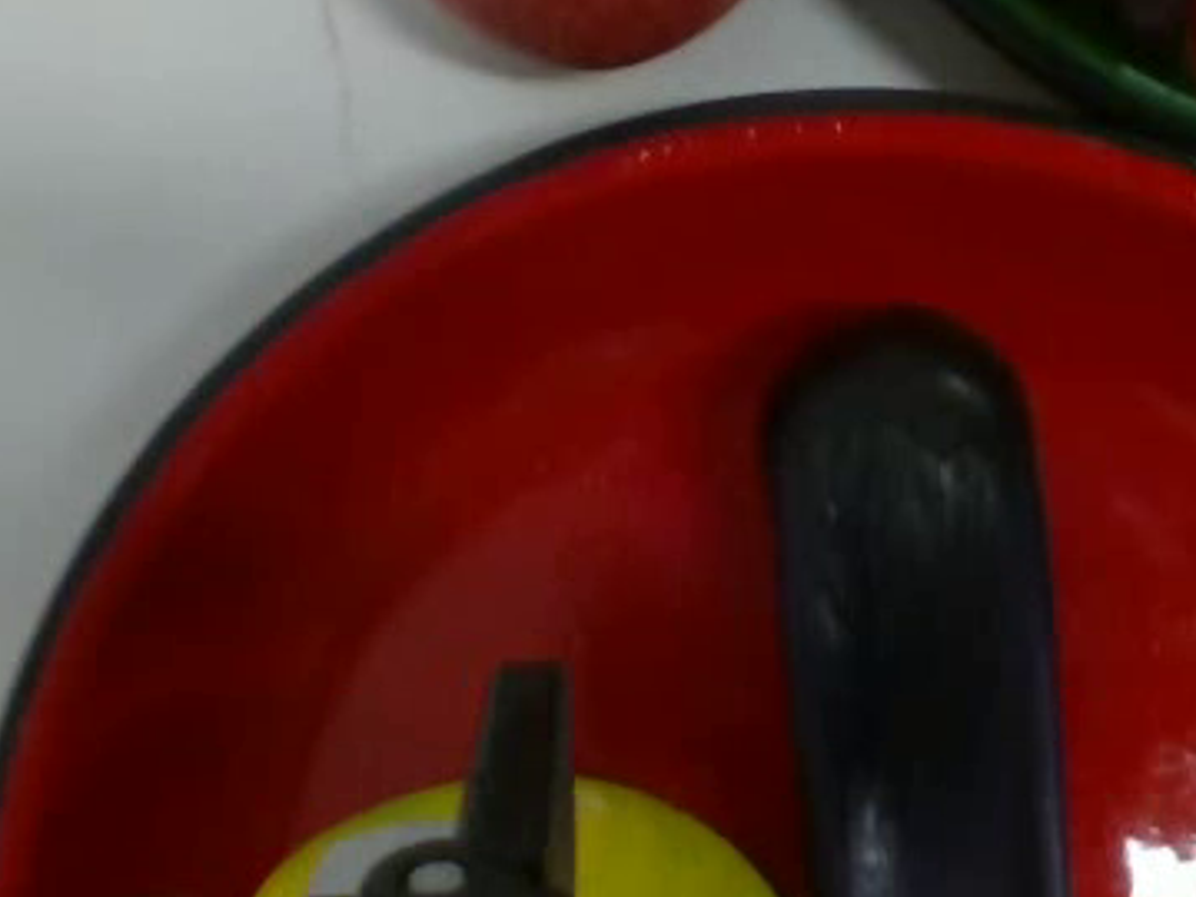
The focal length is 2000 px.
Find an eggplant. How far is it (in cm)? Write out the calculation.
Position in the image: (921, 646)
Endpoints: (789, 687), (1057, 662)
Span in the image = sqrt((1057 - 789)^2 + (687 - 662)^2) = 269 px
Actual span ≈ 3.5 cm
Depth = focal length * actual span / span in the image = 2000 * 3.5 / 269 = 26.0 cm
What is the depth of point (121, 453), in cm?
30.2
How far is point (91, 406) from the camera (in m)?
0.30
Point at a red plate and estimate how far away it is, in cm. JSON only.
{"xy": [413, 440], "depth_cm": 29.4}
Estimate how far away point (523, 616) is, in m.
0.30
